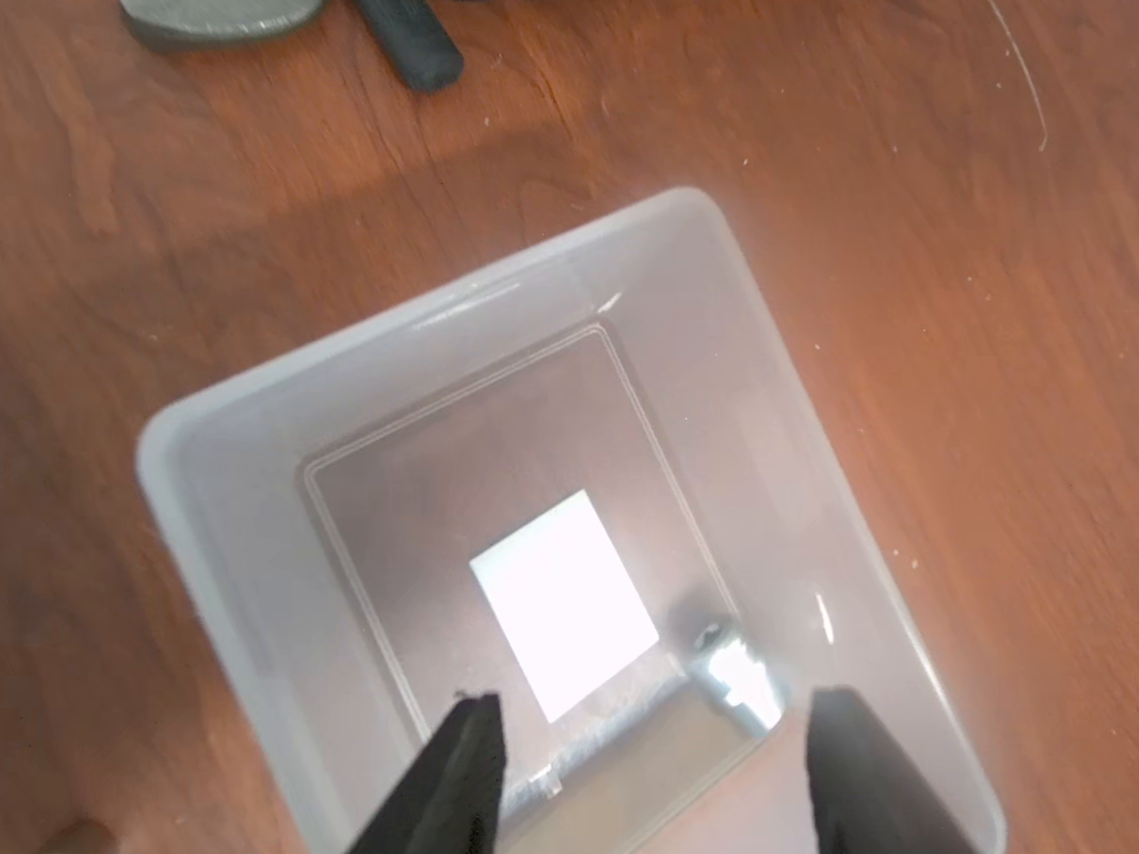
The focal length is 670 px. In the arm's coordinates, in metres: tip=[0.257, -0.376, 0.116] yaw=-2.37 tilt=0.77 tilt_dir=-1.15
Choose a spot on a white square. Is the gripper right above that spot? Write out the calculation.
White square: at (560, 600)
Going straight down, the gripper lands at: (552, 611)
Gap right in the picture ~ 0.003 m
Gap up in the picture ~ 0.003 m
Picture right, in the arm's axes = (cos(yaw), sin(yaw)) = (cos(-2.37), sin(-2.37)) = (-0.717, -0.697)
Picture up, in the arm's axes = (-sin(yaw), cos(yaw)) = (0.697, -0.717)
Move = gap right * picture right + gap up * picture up = 0.003 * (-0.717, -0.697) + 0.003 * (0.697, -0.717) = (0.000, -0.004) m
New position = tip + move = (0.257, -0.376) + (0.000, -0.004) = (0.257, -0.380) m
Length of the move = sqrt(0.000**2 + (-0.004)**2) = 0.004 m
Lined up (within 0.02 m)? 0.004 < 0.02, so yes
